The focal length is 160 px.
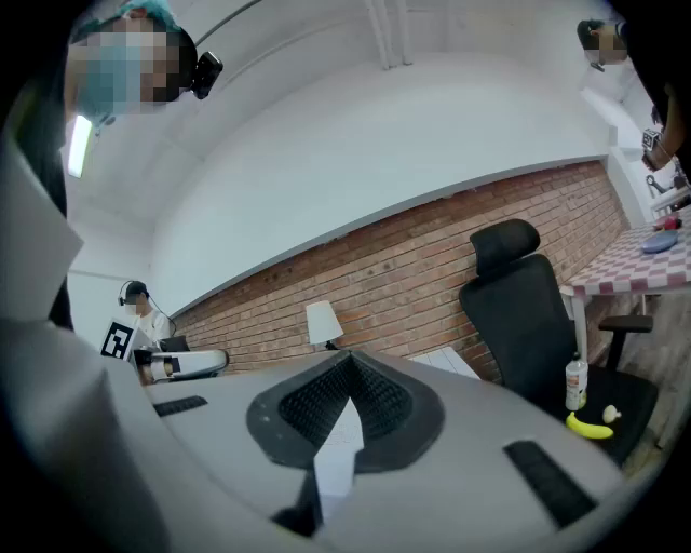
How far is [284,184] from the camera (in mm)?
874

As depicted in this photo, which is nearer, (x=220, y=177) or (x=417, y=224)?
(x=417, y=224)

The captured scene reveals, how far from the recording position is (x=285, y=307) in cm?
93.6

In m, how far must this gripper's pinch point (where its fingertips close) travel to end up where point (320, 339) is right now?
0.621

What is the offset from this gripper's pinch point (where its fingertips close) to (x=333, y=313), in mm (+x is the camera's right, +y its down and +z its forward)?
(-69, 138, 640)

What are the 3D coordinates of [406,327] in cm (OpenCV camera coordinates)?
(27.2, 26.3, 73.6)

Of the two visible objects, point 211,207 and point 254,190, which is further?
point 211,207

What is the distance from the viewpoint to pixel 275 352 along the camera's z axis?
92.2cm

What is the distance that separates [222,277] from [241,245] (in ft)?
0.868

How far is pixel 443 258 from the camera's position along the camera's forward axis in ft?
2.380

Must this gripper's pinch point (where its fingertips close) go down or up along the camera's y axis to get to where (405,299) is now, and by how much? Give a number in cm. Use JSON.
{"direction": "down", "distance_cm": 7.6}

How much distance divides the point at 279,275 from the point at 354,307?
0.516 meters

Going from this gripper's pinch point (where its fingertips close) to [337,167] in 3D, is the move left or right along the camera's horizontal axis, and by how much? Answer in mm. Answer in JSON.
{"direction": "left", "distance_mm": 57}

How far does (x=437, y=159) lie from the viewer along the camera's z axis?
25.26 inches

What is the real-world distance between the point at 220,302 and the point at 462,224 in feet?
5.755

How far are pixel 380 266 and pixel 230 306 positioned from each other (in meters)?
1.150

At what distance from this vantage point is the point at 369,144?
29.60 inches

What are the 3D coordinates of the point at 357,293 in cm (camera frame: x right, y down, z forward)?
(4.3, 10.4, 82.3)

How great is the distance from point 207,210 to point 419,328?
177.9 cm

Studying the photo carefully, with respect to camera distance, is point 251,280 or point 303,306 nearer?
point 303,306

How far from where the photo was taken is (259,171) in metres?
0.958

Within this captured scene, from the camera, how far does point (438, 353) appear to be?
0.618m

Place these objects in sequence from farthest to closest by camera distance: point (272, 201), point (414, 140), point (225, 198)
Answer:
point (225, 198)
point (272, 201)
point (414, 140)

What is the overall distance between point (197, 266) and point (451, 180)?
182.5cm

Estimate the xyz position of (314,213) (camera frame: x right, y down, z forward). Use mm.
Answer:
(-175, -300, 787)

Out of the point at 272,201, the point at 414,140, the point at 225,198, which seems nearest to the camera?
the point at 414,140

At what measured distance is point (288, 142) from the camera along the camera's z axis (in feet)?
3.034
